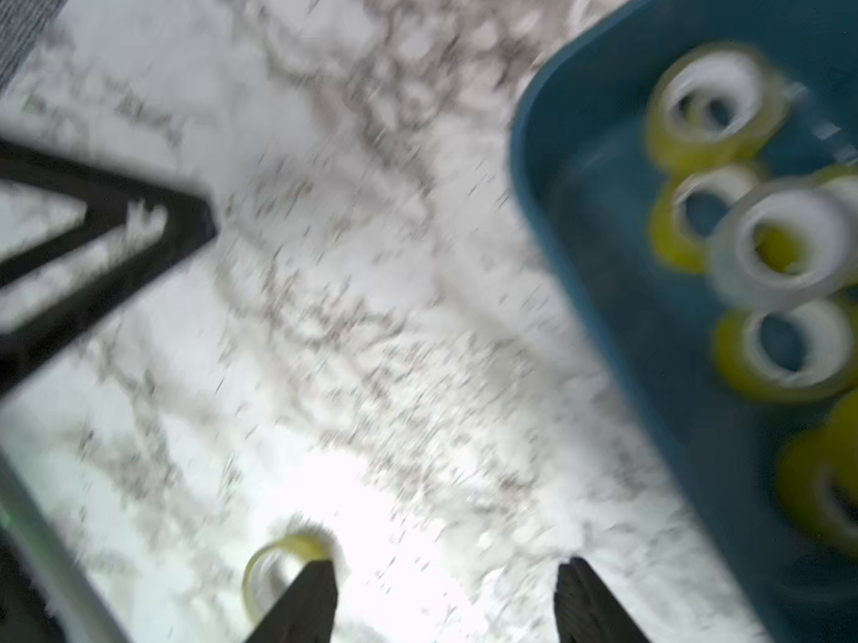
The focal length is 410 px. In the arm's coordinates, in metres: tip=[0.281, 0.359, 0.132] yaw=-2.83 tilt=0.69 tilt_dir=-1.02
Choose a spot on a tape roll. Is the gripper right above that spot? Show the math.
Tape roll: pixel (723, 72)
Where the gripper would land: (493, 514)
Gap right in the image ≈ 0.109 m
Gap up in the image ≈ 0.186 m
Image right, in the arm's axes = (cos(yaw), sin(yaw)) = (cos(-2.83), sin(-2.83)) = (-0.952, -0.307)
Image up, in the arm's axes = (-sin(yaw), cos(yaw)) = (0.307, -0.952)
Move = gap right × image right + gap up × image up = 0.109 × (-0.952, -0.307) + 0.186 × (0.307, -0.952) = (-0.047, -0.211) m
New position = tip + move = (0.281, 0.359) + (-0.047, -0.211) = (0.234, 0.148) m
Length of the move = √((-0.047)² + (-0.211)²) = 0.216 m
Lined up (within 0.02 m)? 0.216 ≥ 0.02, so no
